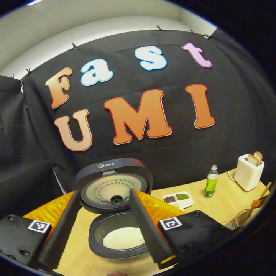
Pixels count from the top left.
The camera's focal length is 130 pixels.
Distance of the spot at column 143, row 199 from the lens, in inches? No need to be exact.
5 inches.

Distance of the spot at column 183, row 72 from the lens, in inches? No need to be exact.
26 inches.

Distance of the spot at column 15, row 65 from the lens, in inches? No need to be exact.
26 inches.

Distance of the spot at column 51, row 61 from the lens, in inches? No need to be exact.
28 inches.

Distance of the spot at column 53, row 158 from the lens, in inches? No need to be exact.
35 inches.

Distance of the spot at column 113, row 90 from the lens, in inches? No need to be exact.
28 inches.

